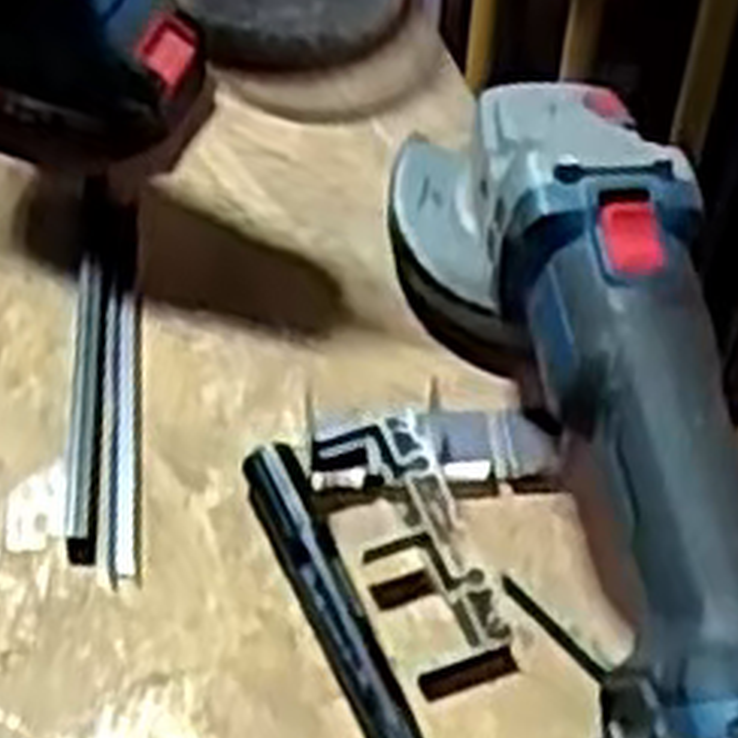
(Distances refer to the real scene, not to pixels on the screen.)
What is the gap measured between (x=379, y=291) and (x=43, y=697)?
8.65 inches

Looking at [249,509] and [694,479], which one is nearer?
[694,479]

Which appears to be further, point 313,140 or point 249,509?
point 313,140

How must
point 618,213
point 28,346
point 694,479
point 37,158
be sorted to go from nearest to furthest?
point 694,479
point 618,213
point 28,346
point 37,158

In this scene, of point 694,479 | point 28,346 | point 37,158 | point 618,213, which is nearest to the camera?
point 694,479

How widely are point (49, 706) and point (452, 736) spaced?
134 millimetres

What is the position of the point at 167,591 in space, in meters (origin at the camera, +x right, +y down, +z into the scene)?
(-0.071, 0.078, 0.609)

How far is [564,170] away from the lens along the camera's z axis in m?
0.600

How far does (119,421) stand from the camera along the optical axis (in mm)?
660

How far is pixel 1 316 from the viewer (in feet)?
2.250

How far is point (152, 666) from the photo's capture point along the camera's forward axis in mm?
585

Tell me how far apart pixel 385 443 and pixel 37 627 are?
139 mm

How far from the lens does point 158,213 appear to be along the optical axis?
729 millimetres

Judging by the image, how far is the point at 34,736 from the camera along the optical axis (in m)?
0.573

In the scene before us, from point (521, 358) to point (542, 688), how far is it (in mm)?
137

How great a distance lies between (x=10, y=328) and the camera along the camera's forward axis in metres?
0.682

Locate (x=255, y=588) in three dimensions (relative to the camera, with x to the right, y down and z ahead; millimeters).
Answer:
(-40, 77, 614)

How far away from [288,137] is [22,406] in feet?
0.620

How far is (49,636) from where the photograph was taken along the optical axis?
23.45 inches

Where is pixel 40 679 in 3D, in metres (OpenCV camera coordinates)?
(-0.111, 0.105, 0.586)

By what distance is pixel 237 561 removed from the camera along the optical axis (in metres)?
0.623

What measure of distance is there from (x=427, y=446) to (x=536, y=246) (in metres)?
0.086

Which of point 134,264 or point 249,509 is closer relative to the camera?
point 249,509
